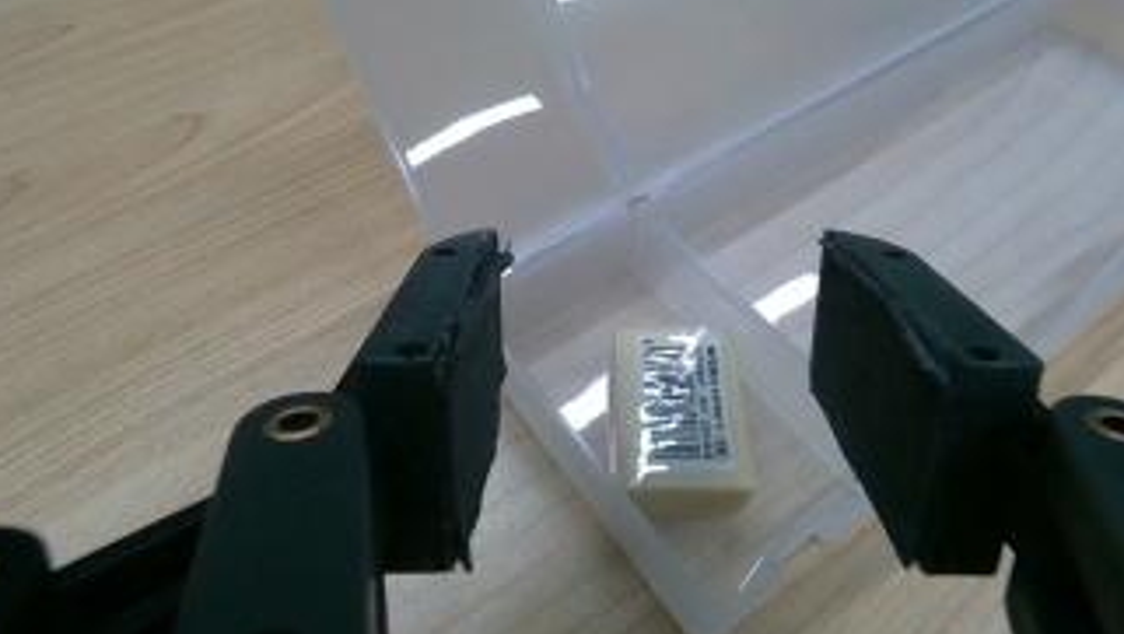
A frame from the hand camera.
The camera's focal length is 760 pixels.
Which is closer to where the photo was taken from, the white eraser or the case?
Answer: white eraser
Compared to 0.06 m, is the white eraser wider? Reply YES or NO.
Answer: NO
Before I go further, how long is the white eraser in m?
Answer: 0.033
